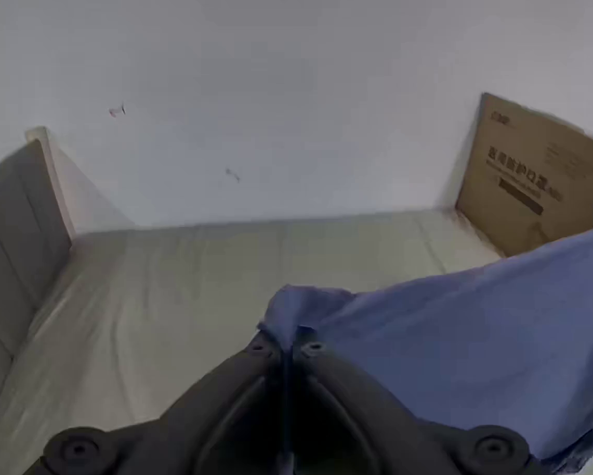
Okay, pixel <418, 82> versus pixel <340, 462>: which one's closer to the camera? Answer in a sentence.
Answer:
Comparing pixel <418, 82> with pixel <340, 462>, the nearer to the camera is pixel <340, 462>.
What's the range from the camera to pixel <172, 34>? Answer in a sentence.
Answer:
The depth of pixel <172, 34> is 601 mm.
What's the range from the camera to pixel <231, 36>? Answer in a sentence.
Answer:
In camera coordinates, pixel <231, 36> has a depth of 642 mm.
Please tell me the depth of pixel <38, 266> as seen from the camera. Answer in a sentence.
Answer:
Looking through the camera, pixel <38, 266> is about 595 mm away.
